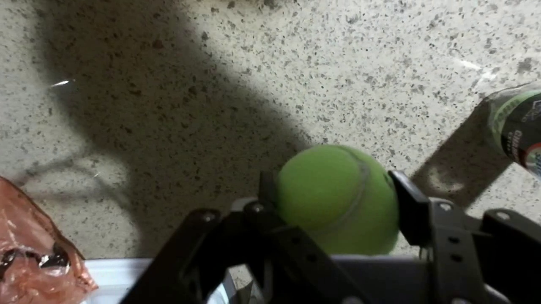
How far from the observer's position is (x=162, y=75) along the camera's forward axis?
13.63 inches

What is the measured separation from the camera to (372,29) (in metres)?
0.304

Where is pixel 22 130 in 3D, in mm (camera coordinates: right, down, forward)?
(-317, -28, 392)

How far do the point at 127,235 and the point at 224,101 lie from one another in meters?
0.262

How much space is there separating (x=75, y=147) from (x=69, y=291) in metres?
0.231

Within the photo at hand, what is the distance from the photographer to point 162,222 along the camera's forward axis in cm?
43.7

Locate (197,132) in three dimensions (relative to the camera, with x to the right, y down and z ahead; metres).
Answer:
(-0.090, -0.024, 0.372)

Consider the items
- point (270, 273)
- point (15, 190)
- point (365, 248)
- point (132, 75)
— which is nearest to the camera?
point (270, 273)

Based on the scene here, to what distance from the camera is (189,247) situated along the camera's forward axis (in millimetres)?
98

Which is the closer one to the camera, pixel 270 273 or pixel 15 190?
pixel 270 273

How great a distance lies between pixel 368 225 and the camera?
0.447 ft

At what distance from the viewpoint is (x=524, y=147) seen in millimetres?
263

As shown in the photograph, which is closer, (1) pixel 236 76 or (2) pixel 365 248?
(2) pixel 365 248

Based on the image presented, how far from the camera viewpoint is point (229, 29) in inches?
12.55

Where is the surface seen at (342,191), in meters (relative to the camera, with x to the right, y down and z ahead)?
(0.032, 0.018, 0.140)

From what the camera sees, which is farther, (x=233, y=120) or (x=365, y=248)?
(x=233, y=120)

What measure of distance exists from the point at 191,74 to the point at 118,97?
95mm

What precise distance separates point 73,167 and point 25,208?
0.088 metres

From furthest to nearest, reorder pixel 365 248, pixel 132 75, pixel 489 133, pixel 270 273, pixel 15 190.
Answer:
pixel 15 190, pixel 132 75, pixel 489 133, pixel 365 248, pixel 270 273

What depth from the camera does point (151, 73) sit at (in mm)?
346

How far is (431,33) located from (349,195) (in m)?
0.241

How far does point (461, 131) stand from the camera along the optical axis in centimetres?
33.6

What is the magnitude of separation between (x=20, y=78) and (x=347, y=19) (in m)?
0.376
